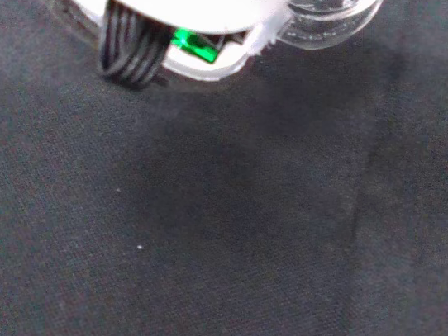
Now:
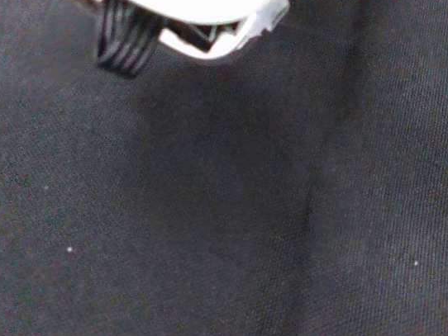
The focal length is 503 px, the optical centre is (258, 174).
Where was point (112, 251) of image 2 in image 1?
[175, 252]
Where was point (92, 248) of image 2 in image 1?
[156, 248]
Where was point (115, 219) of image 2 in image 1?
[176, 223]
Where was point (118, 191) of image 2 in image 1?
[179, 197]
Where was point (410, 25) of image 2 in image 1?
out of view
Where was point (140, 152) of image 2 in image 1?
[199, 163]
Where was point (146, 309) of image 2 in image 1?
[206, 307]
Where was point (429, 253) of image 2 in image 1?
out of view
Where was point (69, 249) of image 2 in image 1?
[135, 249]
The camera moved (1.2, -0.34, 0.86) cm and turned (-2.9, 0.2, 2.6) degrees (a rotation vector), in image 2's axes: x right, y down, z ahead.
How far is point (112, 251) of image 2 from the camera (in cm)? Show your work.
Match in image 1: (175, 252)
Lens distortion: small
Corrected for the turn = (175, 252) rotated by (2.9, -0.2, -2.6) degrees = (177, 230)
Disparity in x = 177 - 112 = 65 px
Pixels from centre = 177 - 258 = -81 px
Depth = (focal length * move right - pixels from centre * move ahead) / disparity = (503 * 1.2 - (-81) * 0.86) / 65 = (603.6 - (-69.66)) / 65 = 673.26 / 65 = 10.4 cm
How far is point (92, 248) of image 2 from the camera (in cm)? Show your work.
Match in image 1: (156, 248)
Lens distortion: small
Corrected for the turn = (156, 248) rotated by (2.9, -0.2, -2.6) degrees = (158, 227)
Disparity in x = 158 - 92 = 66 px
Pixels from centre = 158 - 258 = -100 px
Depth = (focal length * move right - pixels from centre * move ahead) / disparity = (503 * 1.2 - (-100) * 0.86) / 66 = (603.6 - (-86)) / 66 = 689.6 / 66 = 10.4 cm
